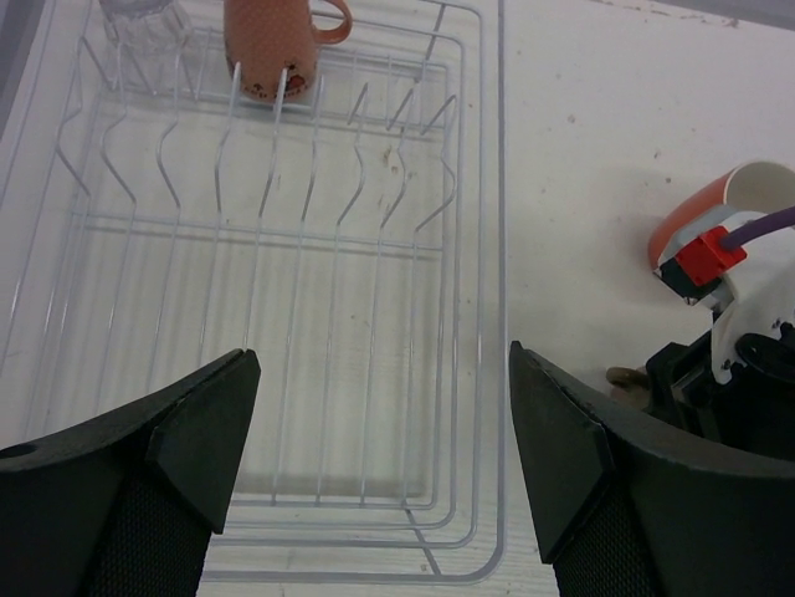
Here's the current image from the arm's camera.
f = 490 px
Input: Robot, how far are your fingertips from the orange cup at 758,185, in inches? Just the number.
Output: 14.3
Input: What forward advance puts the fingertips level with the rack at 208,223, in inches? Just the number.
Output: 8.6
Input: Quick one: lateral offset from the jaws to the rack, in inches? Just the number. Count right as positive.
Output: -5.7
